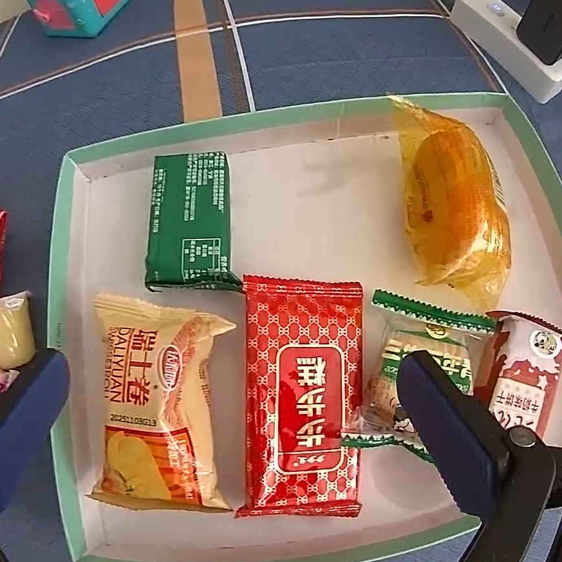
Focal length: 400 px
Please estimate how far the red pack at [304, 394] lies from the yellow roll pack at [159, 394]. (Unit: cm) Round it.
6 centimetres.
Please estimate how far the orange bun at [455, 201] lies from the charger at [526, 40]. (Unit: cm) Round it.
19 centimetres.
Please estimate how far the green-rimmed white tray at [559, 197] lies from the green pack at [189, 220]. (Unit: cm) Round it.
22 centimetres.
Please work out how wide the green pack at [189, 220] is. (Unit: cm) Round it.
4 centimetres.
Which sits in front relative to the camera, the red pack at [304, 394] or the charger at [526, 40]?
The red pack.
